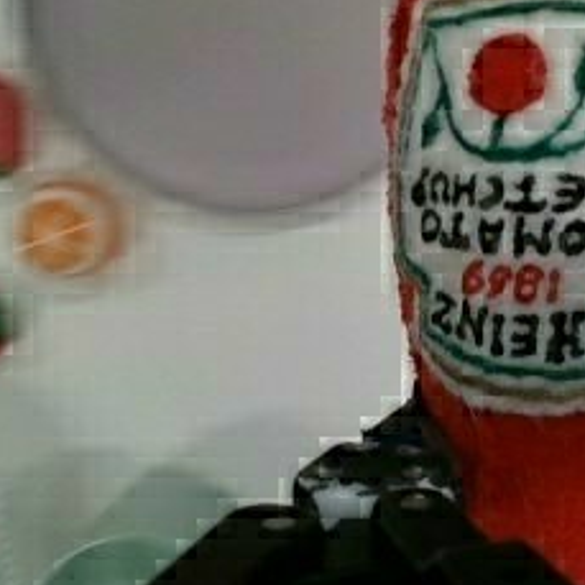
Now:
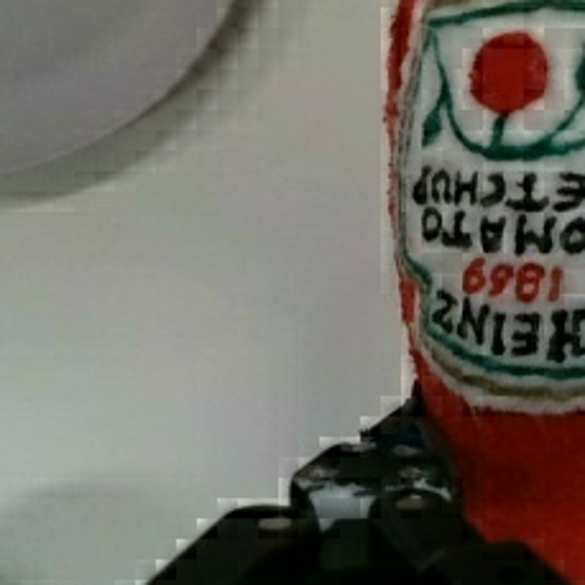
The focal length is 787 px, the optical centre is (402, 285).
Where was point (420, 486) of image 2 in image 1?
on the gripper
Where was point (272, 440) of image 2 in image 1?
[195, 312]
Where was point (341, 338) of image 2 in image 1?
[242, 260]
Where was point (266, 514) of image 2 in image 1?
on the gripper
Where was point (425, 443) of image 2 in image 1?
on the gripper
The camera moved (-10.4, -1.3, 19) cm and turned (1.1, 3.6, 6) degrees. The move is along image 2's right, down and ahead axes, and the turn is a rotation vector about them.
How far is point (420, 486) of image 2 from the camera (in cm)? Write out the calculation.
Match in image 1: it moves with the camera, so can't triangulate
Depth ≈ 11.5 cm
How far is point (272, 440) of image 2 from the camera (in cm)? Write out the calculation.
Match in image 1: (195, 312)
Lens distortion: small
Without the rotation = (195, 312) rotated by (-1.1, -3.6, -6) degrees = (146, 352)
Parallax in x = 146 - 272 = -126 px
Pixels from centre = 146 - 402 = -256 px
Depth = (focal length · move right - pixels from centre · move ahead) / parallax = (787 · (-10.4) - (-256) · 19) / (-126) = (-8184.8 - (-4864)) / (-126) = -3320.8 / (-126) = 26.4 cm
